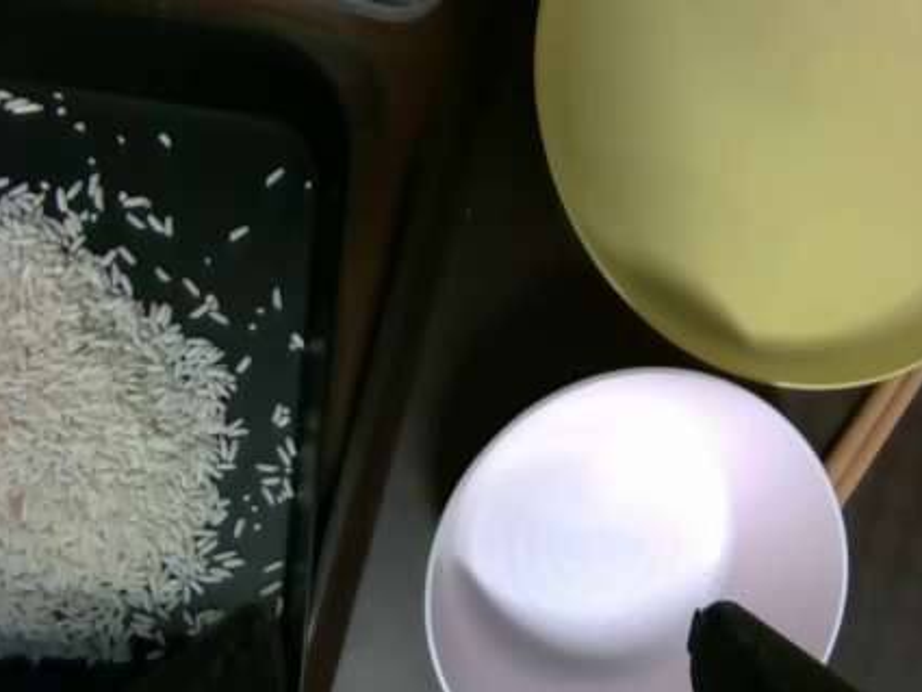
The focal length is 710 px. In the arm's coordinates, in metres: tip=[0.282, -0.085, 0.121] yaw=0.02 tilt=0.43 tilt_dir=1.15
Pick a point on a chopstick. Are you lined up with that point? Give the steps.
Chopstick: at (875, 421)
Going straight down, the gripper lands at: (400, 469)
Gap right in the image ≈ 0.167 m
Gap up in the image ≈ 0.014 m
Image right, in the arm's axes = (cos(yaw), sin(yaw)) = (cos(0.02), sin(0.02)) = (1.000, 0.020)
Image up, in the arm's axes = (-sin(yaw), cos(yaw)) = (-0.020, 1.000)
Move = gap right × image right + gap up × image up = 0.167 × (1.000, 0.020) + 0.014 × (-0.020, 1.000) = (0.167, 0.017) m
Target = tip + move = (0.282, -0.085) + (0.167, 0.017) = (0.449, -0.068) m
Length of the move = √(0.167² + 0.017²) = 0.168 m
Lined up (within 0.02 m)? 0.168 ≥ 0.02, so no
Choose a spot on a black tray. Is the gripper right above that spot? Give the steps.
Black tray: at (220, 87)
Going straight down, the gripper lands at: (400, 469)
Gap right in the image ≈ -0.052 m
Gap up in the image ≈ 0.111 m
Image right, in the arm's axes = (cos(yaw), sin(yaw)) = (cos(0.02), sin(0.02)) = (1.000, 0.020)
Image up, in the arm's axes = (-sin(yaw), cos(yaw)) = (-0.020, 1.000)
Move = gap right × image right + gap up × image up = -0.052 × (1.000, 0.020) + 0.111 × (-0.020, 1.000) = (-0.054, 0.110) m
Target = tip + move = (0.282, -0.085) + (-0.054, 0.110) = (0.228, 0.025) m
Length of the move = √((-0.054)² + 0.110²) = 0.123 m
Lined up (within 0.02 m)? 0.123 ≥ 0.02, so no
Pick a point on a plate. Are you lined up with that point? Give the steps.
Plate: at (812, 150)
Going straight down, the gripper lands at: (400, 469)
Gap right in the image ≈ 0.136 m
Gap up in the image ≈ 0.105 m
Image right, in the arm's axes = (cos(yaw), sin(yaw)) = (cos(0.02), sin(0.02)) = (1.000, 0.020)
Image up, in the arm's axes = (-sin(yaw), cos(yaw)) = (-0.020, 1.000)
Move = gap right × image right + gap up × image up = 0.136 × (1.000, 0.020) + 0.105 × (-0.020, 1.000) = (0.134, 0.108) m
Target = tip + move = (0.282, -0.085) + (0.134, 0.108) = (0.416, 0.023) m
Length of the move = √(0.134² + 0.108²) = 0.172 m
Lined up (within 0.02 m)? 0.172 ≥ 0.02, so no
